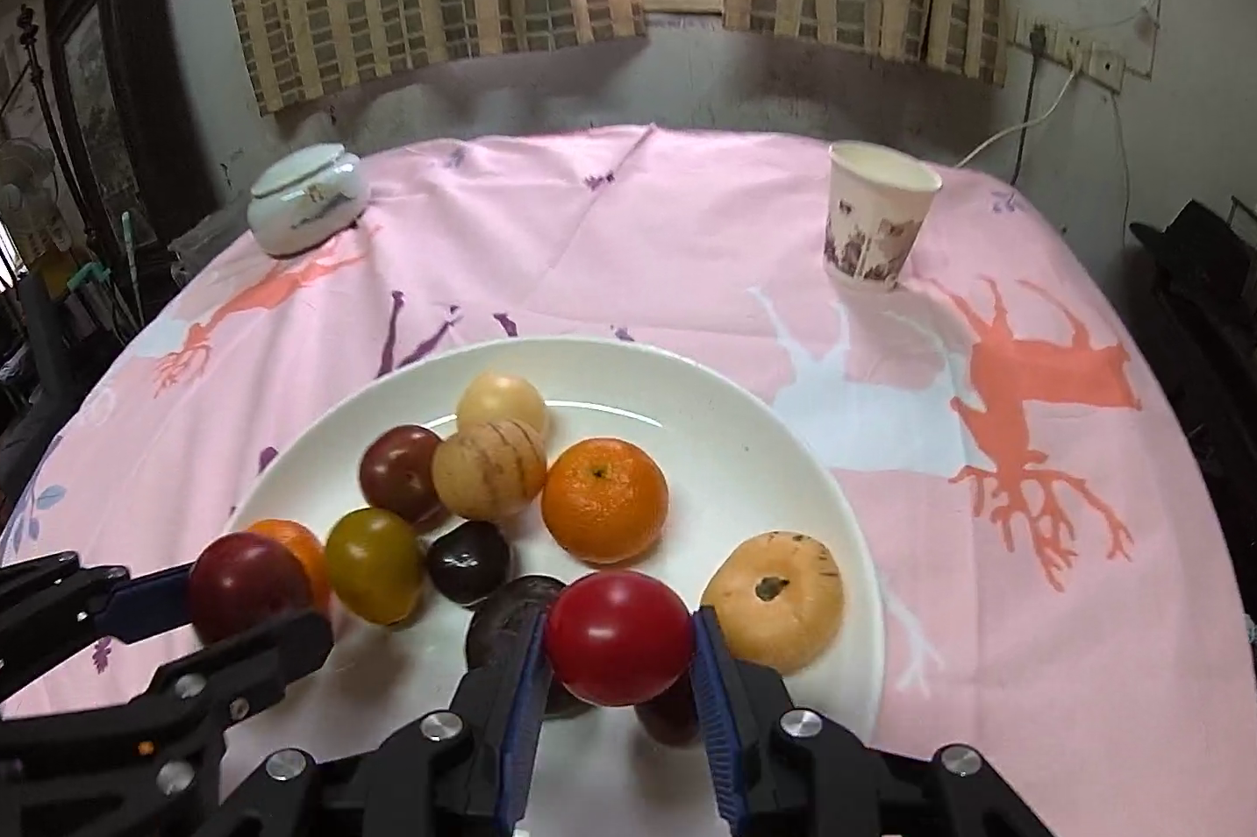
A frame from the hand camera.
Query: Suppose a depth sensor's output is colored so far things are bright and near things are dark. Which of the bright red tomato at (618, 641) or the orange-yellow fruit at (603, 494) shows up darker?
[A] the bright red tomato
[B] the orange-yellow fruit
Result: [A]
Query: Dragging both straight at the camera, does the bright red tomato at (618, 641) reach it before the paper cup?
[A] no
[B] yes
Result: [B]
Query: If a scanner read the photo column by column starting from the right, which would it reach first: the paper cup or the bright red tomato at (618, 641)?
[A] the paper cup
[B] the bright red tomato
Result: [A]
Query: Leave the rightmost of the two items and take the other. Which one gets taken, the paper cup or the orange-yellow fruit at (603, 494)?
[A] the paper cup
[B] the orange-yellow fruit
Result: [B]
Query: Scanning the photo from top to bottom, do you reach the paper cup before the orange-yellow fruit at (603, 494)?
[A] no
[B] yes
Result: [B]
